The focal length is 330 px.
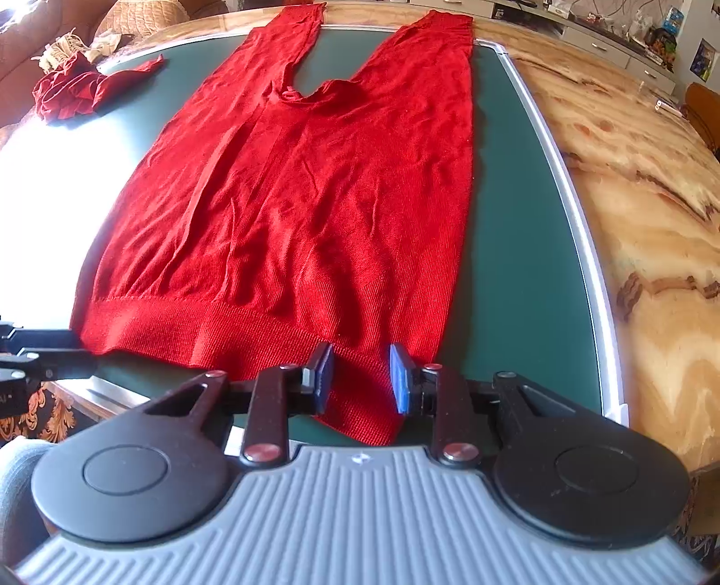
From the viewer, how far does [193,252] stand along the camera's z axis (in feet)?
0.654

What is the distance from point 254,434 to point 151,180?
0.872 feet

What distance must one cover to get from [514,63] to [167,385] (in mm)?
599

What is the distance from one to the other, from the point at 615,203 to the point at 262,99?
36.7 centimetres

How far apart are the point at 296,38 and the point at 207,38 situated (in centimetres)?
20.6

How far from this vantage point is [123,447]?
0.161 ft

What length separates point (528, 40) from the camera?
20.23 inches

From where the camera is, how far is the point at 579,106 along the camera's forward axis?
358 mm

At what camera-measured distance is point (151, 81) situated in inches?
14.15

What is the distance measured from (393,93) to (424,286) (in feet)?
0.735

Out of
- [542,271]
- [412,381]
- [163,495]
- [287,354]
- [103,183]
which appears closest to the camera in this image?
[163,495]

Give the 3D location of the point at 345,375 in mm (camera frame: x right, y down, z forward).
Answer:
(-9, 44, 158)

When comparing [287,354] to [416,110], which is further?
[416,110]

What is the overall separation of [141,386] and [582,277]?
291 mm

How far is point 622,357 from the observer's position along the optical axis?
0.592 ft

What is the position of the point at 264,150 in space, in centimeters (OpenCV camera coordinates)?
(-8.1, -10.8, 25.0)

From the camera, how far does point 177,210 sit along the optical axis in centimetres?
21.9

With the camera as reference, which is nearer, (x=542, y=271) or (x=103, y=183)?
(x=542, y=271)

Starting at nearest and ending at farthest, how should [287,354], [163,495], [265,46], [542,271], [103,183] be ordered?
[163,495], [287,354], [542,271], [103,183], [265,46]

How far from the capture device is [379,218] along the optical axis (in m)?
0.214

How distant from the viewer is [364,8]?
0.553 meters

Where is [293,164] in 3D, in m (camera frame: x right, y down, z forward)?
(-0.053, -0.090, 0.241)

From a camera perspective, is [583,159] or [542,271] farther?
[583,159]
